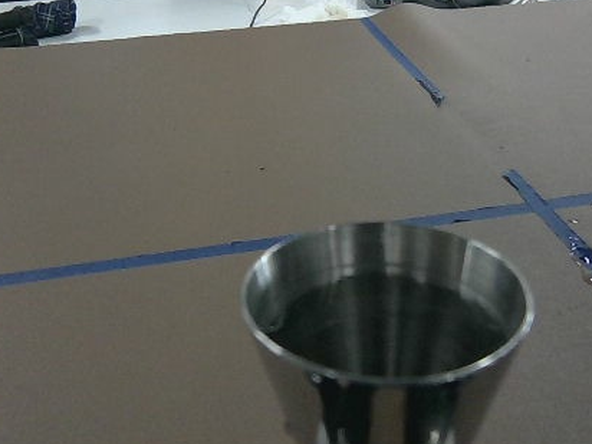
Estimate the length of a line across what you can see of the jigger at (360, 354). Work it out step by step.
Physical size ≈ 4.0 cm
Opposite edges: (260, 354), (512, 354)
Size in pixels = 512 − 260 = 252 px
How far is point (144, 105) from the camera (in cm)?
52.3
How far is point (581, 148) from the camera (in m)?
0.430
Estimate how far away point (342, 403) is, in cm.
10.3
